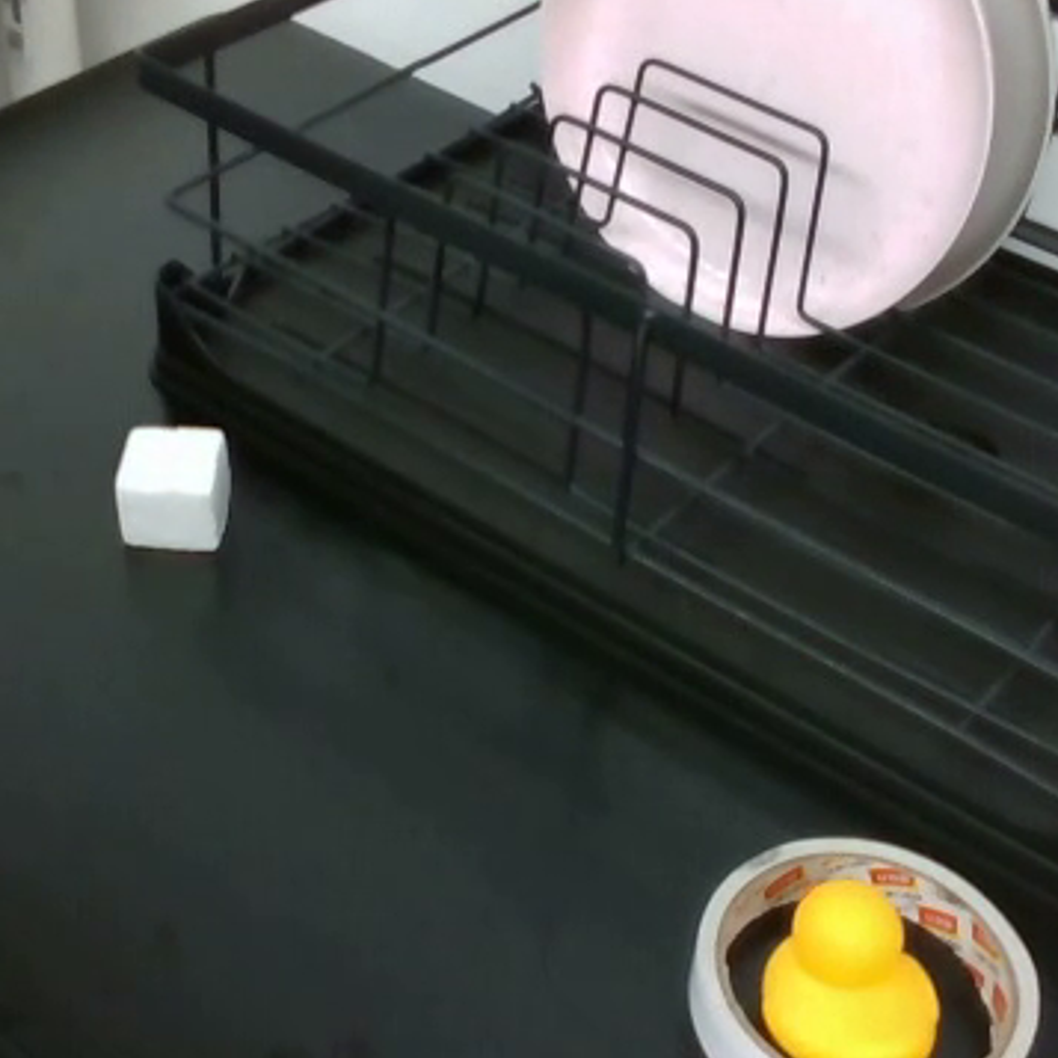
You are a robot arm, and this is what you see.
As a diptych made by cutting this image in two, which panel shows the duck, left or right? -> right
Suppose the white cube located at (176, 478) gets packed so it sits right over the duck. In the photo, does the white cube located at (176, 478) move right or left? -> right
